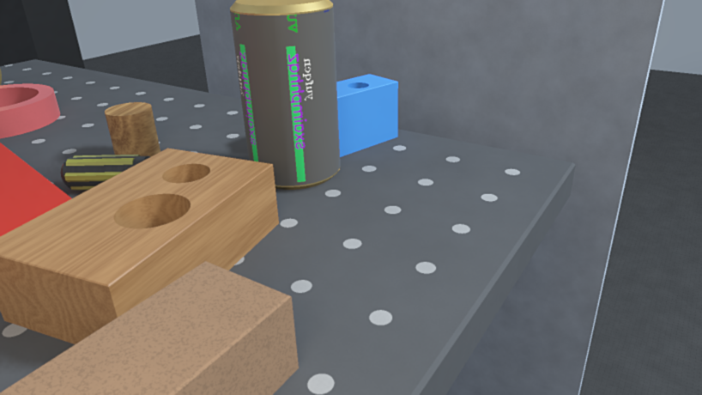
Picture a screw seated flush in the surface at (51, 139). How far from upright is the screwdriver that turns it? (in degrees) 0
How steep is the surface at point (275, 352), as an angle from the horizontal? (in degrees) 90
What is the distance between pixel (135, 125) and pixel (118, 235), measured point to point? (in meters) 0.190
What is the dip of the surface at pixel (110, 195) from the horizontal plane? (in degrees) 0
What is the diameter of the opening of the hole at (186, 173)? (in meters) 0.026
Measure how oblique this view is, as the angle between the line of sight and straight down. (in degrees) 63
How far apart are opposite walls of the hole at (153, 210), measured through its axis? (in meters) 0.036
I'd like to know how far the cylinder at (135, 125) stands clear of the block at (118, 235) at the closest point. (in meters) 0.088
